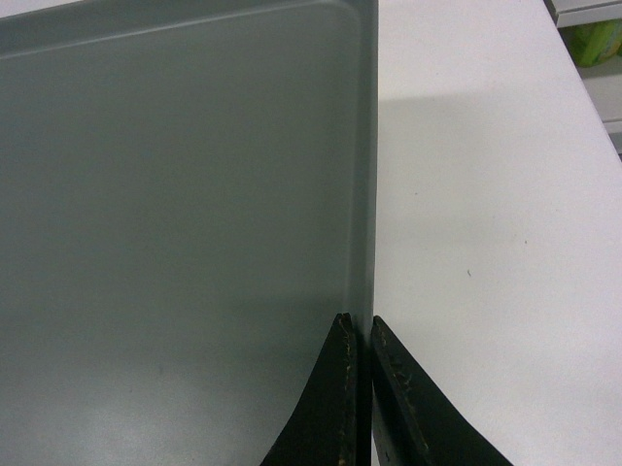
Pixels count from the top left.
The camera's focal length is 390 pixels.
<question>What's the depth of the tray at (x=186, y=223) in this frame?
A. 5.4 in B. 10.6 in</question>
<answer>A</answer>
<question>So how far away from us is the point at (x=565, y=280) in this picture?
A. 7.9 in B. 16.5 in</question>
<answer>A</answer>
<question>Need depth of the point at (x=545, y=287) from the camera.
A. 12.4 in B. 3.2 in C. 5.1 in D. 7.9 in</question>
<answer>D</answer>
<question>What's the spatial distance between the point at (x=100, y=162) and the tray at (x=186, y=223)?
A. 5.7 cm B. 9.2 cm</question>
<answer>A</answer>
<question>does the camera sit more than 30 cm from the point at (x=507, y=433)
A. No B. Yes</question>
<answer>A</answer>
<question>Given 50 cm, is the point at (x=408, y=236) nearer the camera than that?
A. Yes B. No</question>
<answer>A</answer>
